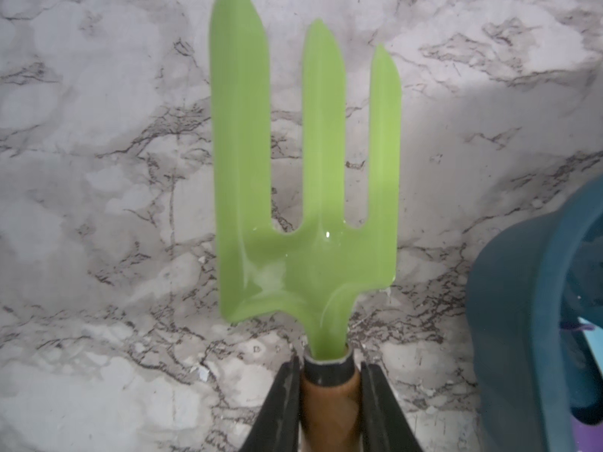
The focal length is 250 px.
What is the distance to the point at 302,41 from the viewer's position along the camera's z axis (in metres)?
0.158

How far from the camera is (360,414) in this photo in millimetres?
66

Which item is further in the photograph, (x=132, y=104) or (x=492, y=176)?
(x=132, y=104)

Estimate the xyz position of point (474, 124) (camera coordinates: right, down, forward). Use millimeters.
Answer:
(102, -55, 140)

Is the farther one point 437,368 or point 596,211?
point 437,368

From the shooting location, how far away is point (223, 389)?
0.461 feet

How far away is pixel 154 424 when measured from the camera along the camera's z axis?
0.143 meters

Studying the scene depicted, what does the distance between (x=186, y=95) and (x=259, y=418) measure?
0.531ft

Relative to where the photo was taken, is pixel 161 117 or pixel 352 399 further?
pixel 161 117

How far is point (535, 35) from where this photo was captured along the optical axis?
5.55 inches

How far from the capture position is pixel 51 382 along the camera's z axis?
151 mm

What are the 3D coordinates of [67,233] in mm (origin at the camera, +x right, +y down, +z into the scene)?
(-132, 4, 159)

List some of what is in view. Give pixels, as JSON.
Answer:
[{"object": "green hand rake", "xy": [305, 195]}]

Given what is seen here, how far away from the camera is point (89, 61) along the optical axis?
0.169 metres

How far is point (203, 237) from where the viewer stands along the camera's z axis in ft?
0.491

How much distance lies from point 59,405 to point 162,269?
0.086 metres

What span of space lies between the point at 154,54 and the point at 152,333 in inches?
6.05

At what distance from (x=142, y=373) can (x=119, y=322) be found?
0.029 meters
